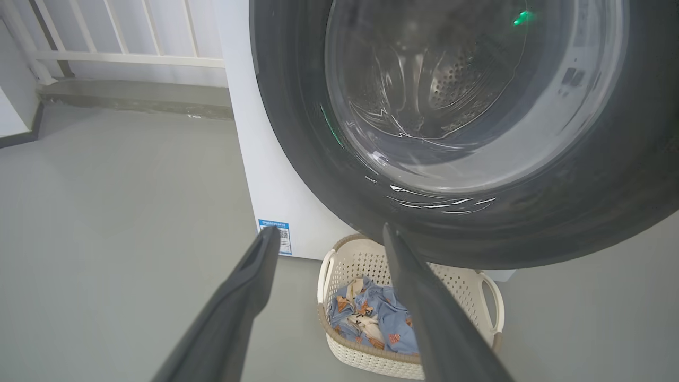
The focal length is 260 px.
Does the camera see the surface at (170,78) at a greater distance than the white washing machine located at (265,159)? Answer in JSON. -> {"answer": true}
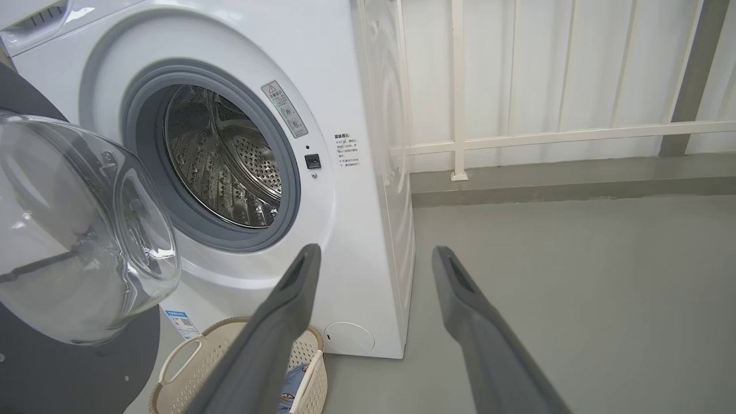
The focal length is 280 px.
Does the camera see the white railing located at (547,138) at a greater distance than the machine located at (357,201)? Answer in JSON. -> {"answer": true}
